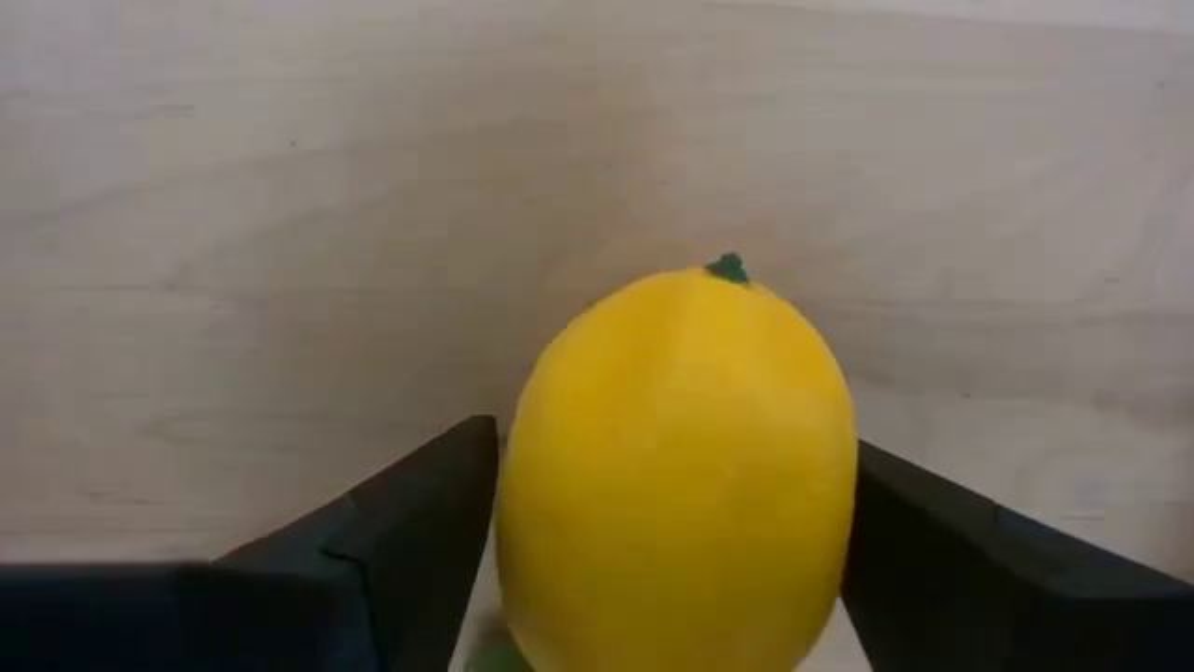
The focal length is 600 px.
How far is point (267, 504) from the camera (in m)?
0.116
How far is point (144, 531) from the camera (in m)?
0.115
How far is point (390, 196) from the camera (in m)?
0.100
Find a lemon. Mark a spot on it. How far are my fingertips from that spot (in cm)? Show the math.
Where the fingertips would meet: at (658, 443), depth: about 10.9 cm
Lemon: at (676, 465), depth: about 7.8 cm
Ahead = object depth - fingertip depth = 7.8 - 10.9 = -3.1 cm
Right of the fingertips: about -0.1 cm
Down from the fingertips: about -0.2 cm
Straight-line distance = sqrt(ahead^2 + right^2 + down^2) = sqrt((-3.1)^2 + (-0.1)^2 + (-0.2)^2) = 3.1 cm
